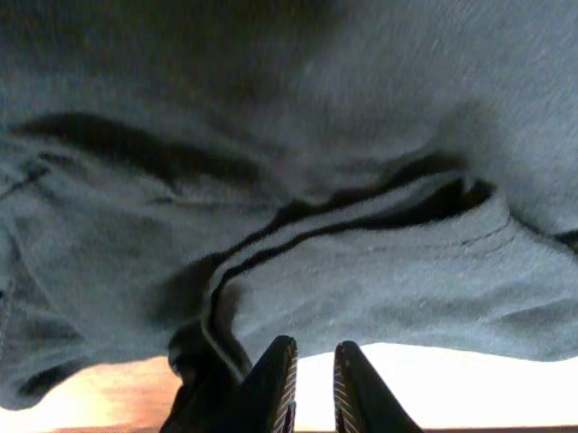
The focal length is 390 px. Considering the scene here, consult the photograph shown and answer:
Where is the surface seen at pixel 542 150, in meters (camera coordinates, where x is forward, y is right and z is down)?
(0.092, 0.063, -0.016)

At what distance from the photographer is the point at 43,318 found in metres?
0.126

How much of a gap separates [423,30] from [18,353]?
14.8cm

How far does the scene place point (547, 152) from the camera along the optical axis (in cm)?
9.2

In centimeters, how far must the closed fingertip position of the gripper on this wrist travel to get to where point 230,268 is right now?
3.9

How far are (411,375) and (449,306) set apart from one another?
118 millimetres

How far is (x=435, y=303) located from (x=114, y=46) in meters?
0.119

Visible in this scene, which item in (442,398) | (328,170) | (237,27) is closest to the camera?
(237,27)

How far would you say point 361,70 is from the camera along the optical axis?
0.078 metres

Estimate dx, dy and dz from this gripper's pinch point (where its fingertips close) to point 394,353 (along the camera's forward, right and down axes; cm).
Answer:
(11.3, 5.1, 4.0)

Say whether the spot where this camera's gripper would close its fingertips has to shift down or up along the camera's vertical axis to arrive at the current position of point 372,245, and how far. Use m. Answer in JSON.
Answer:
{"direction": "up", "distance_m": 0.026}

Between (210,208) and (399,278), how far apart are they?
0.202 feet

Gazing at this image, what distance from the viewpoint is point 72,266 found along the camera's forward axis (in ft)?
0.373

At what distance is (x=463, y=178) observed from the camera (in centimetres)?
9.7

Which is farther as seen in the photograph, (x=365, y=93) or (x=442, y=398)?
(x=442, y=398)

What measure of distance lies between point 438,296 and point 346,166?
0.063 m

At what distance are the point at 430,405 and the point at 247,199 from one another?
24.1 centimetres

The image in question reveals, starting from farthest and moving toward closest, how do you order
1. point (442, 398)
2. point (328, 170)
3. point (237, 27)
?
1. point (442, 398)
2. point (328, 170)
3. point (237, 27)

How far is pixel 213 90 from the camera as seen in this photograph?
0.275ft

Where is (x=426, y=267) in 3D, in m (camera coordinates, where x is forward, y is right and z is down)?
(0.114, 0.041, 0.015)

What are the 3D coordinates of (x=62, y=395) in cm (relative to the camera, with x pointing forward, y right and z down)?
(25.3, -14.1, 11.2)

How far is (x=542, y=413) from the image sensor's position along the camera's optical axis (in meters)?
0.280

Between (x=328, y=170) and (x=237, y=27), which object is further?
(x=328, y=170)

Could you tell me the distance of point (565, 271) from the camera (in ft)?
0.365

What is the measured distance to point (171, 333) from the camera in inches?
5.63

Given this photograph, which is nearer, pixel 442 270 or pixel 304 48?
pixel 304 48

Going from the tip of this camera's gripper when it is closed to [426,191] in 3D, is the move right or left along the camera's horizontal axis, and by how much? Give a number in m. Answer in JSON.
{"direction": "right", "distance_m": 0.030}
